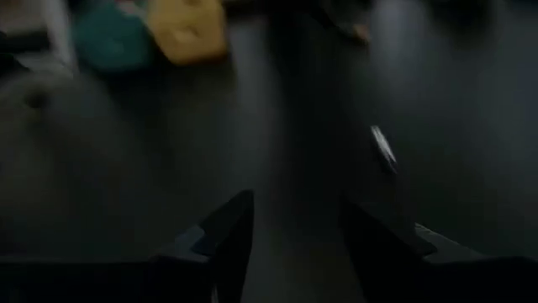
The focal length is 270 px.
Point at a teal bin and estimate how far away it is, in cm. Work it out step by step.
Position in the image: (111, 38)
Opposite edges: (74, 41), (146, 31)
Span in the image = √((146 − 74)² + (41 − 31)²) = 73 px
Real span ≈ 9.2 cm
Depth = focal length × real span ÷ span in the image = 270 × 9.2 ÷ 73 = 34.0 cm
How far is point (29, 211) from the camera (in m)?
0.253
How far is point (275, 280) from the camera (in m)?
0.183
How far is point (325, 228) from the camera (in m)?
0.203
